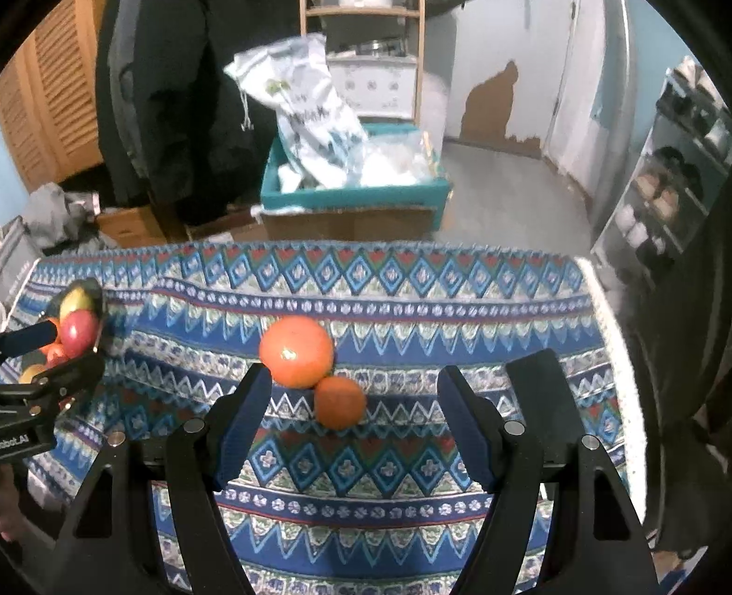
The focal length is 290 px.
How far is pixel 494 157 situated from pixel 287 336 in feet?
5.200

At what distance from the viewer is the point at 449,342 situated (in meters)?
0.291

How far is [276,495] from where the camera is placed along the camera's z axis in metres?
0.194

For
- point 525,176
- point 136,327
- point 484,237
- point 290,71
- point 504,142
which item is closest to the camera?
point 136,327

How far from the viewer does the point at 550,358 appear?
0.263 m

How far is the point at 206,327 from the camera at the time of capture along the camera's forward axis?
27.9cm

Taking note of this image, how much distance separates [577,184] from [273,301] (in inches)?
66.96

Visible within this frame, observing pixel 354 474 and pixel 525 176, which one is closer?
pixel 354 474

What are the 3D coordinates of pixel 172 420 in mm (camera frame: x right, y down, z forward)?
(-184, 119, 212)

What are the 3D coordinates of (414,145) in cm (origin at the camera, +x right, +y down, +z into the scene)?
(8.7, -26.6, 45.0)

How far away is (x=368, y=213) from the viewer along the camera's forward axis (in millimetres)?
506

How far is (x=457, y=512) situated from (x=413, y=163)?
0.532 m

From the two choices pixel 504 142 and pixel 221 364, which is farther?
pixel 504 142

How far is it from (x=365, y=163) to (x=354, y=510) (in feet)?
1.729

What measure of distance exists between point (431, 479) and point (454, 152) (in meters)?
1.514

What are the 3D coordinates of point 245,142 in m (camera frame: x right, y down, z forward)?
(-0.253, -0.333, 0.510)

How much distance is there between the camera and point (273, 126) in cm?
53.4

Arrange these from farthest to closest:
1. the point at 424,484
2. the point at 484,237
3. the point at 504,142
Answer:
the point at 504,142 → the point at 484,237 → the point at 424,484

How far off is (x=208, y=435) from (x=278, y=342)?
0.548 feet

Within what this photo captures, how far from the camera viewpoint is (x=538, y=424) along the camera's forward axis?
225mm

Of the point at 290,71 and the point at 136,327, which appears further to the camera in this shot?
the point at 290,71

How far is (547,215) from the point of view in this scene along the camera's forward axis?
105.3cm

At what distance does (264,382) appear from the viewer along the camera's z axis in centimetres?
10.2
